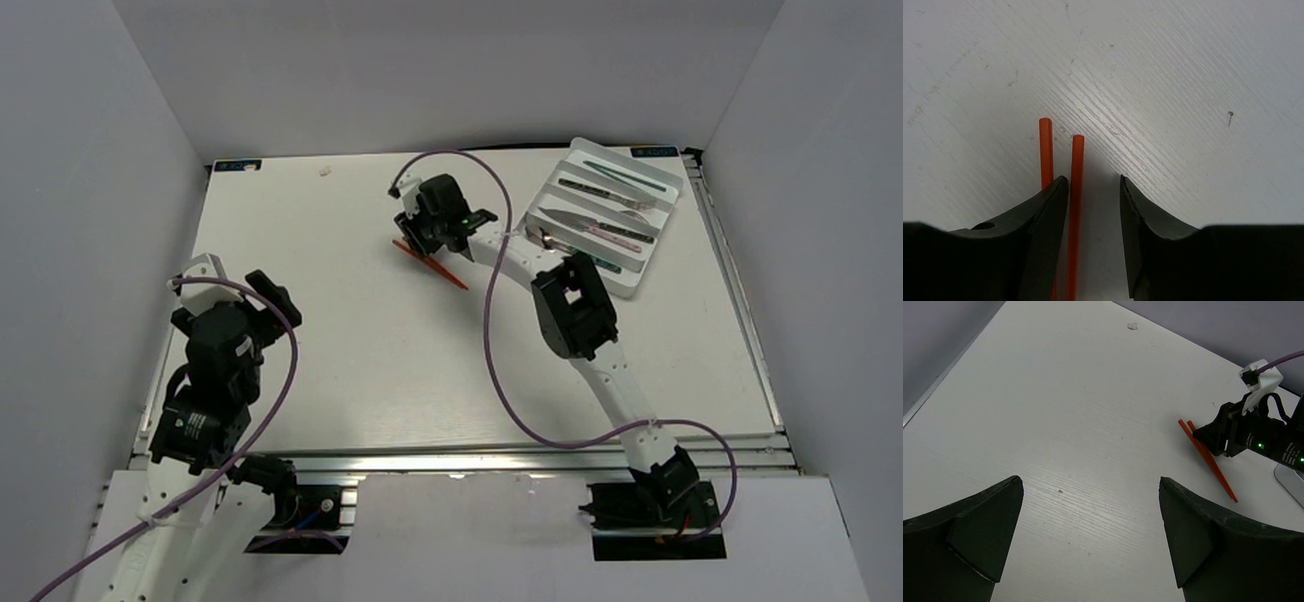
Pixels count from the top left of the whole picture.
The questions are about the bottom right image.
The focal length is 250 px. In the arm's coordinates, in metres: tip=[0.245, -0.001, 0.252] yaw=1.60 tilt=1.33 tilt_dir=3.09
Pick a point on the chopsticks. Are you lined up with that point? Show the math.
Chopsticks: at (1211, 464)
Where the gripper would land, going straight down: (1045, 531)
Gap right in the image ≈ 0.312 m
Gap up in the image ≈ 0.139 m
Image right, in the arm's axes = (cos(yaw), sin(yaw)) = (cos(1.60), sin(1.60)) = (-0.029, 1.000)
Image up, in the arm's axes = (-sin(yaw), cos(yaw)) = (-1.000, -0.029)
Move = gap right × image right + gap up × image up = 0.312 × (-0.029, 1.000) + 0.139 × (-1.000, -0.029) = (-0.148, 0.308) m
New position = tip + move = (0.245, -0.001) + (-0.148, 0.308) = (0.097, 0.307) m
Distance to move = √((-0.148)² + 0.308²) = 0.342 m
Lined up (within 0.02 m)? 0.342 ≥ 0.02, so no
